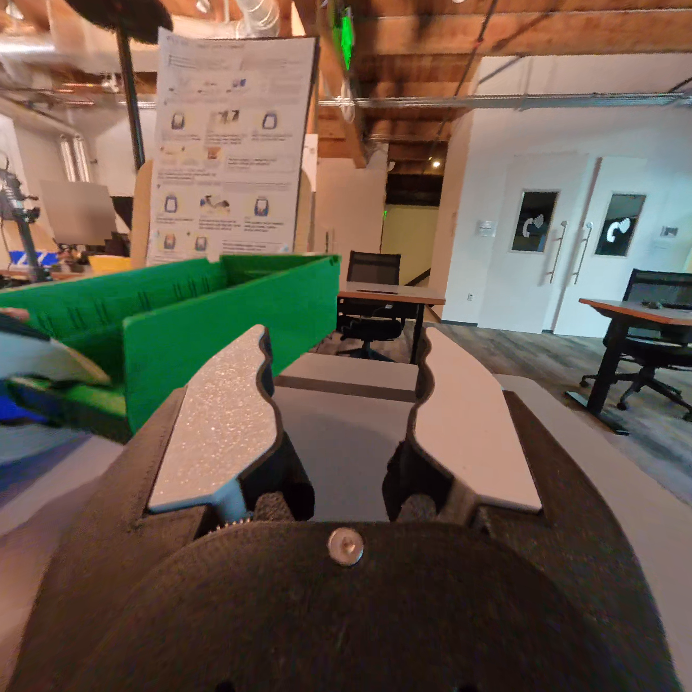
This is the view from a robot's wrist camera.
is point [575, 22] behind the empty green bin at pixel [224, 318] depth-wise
yes
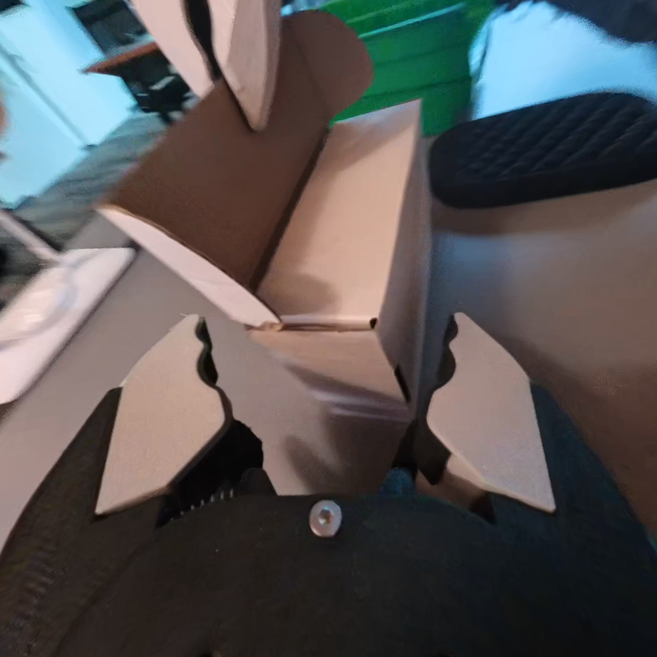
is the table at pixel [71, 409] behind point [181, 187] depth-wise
yes
